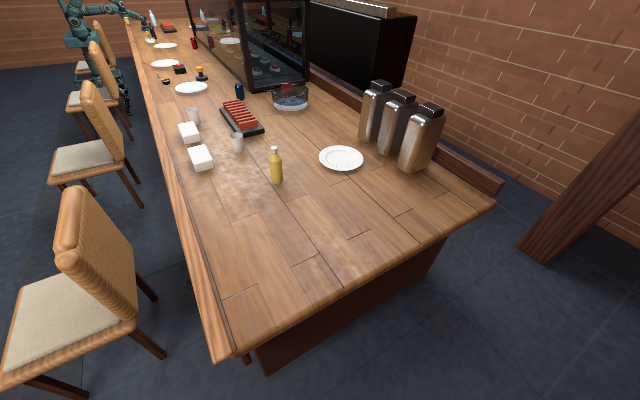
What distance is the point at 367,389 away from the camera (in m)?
1.36

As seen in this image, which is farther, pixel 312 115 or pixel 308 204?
pixel 312 115

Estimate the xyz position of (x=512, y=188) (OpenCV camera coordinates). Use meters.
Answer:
(1.968, -0.118, 2.622)

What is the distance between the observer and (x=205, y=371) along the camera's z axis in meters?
1.40

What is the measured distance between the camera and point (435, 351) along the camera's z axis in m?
1.50

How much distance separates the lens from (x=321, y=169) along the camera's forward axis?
1.43 m

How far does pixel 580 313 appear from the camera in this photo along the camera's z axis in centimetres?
169.1

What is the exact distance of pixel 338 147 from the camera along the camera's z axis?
156.6 centimetres

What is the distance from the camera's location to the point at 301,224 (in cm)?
112.7

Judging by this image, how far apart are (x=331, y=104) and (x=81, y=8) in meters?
3.29

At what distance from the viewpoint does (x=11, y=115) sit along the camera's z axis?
3.44m

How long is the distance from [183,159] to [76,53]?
6.04 m

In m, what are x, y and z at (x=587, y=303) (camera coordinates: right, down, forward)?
(1.819, 0.704, 1.744)

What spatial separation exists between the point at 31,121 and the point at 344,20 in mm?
4154

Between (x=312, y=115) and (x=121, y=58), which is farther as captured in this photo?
(x=121, y=58)

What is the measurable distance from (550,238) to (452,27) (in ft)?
7.68

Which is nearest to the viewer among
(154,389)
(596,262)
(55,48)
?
(154,389)

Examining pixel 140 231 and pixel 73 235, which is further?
pixel 140 231

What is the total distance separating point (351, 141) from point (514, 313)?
1549 mm

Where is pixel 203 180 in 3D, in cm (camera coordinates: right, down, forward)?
(-60.2, -10.1, 132.6)

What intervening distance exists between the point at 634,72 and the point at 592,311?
1703mm

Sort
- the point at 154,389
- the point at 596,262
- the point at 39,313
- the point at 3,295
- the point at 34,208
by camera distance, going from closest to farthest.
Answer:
the point at 39,313 → the point at 154,389 → the point at 3,295 → the point at 596,262 → the point at 34,208

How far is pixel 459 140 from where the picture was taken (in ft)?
10.27
